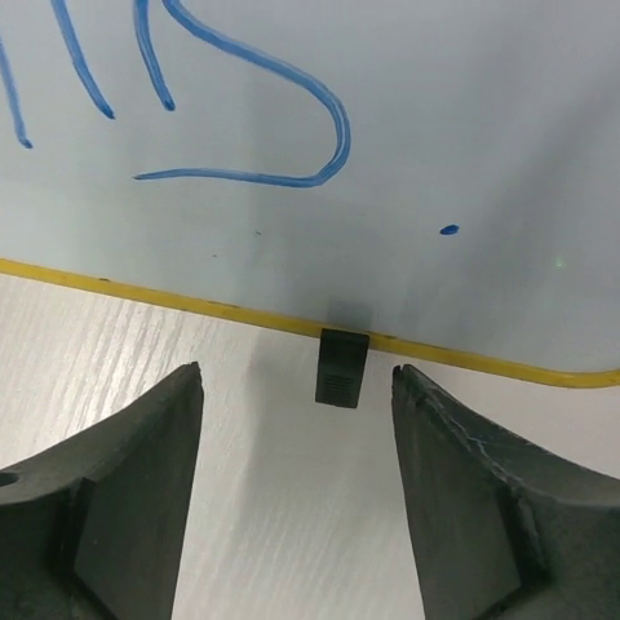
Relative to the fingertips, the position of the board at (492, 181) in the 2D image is higher.
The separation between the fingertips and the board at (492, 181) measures 0.071 metres.
